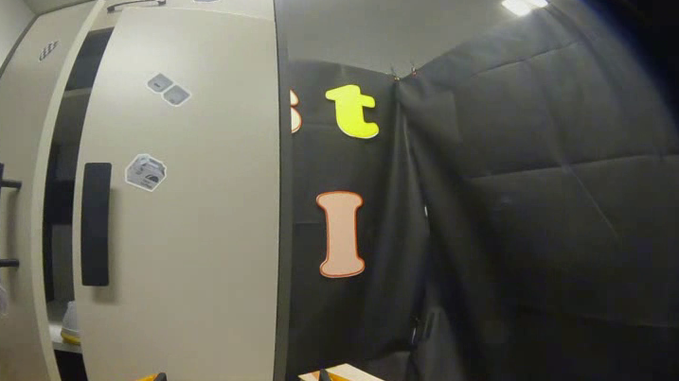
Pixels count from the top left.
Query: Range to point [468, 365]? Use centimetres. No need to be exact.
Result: around 75 centimetres
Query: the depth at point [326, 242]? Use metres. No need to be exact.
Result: around 1.01 metres
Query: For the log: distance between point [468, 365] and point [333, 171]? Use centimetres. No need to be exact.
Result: around 87 centimetres
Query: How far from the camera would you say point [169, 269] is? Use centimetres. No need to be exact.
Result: around 23 centimetres
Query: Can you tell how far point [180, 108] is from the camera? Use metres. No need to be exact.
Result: around 0.27 metres
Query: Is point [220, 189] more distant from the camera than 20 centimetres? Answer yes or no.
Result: yes
